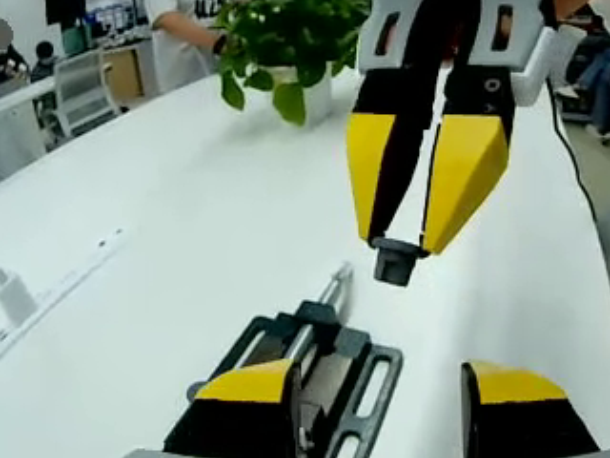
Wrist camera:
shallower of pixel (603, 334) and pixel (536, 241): pixel (603, 334)
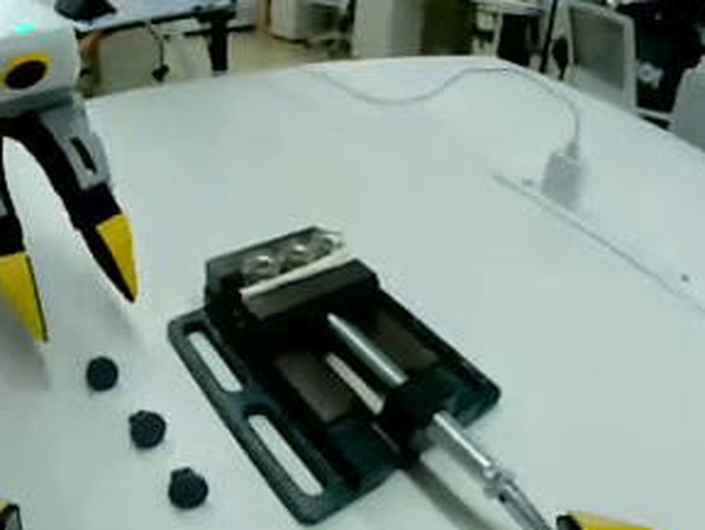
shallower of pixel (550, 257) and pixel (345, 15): pixel (550, 257)
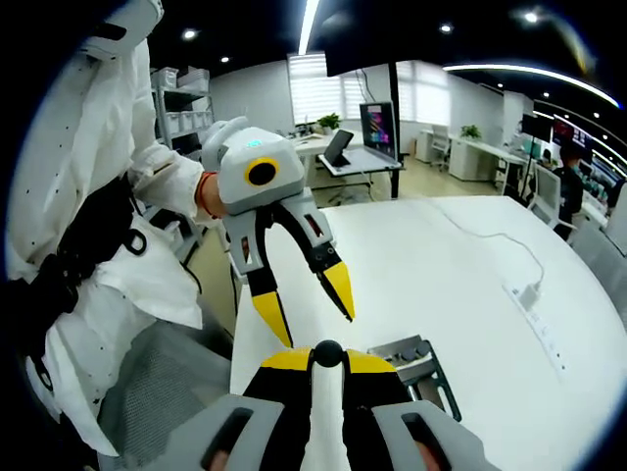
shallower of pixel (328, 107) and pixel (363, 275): pixel (363, 275)
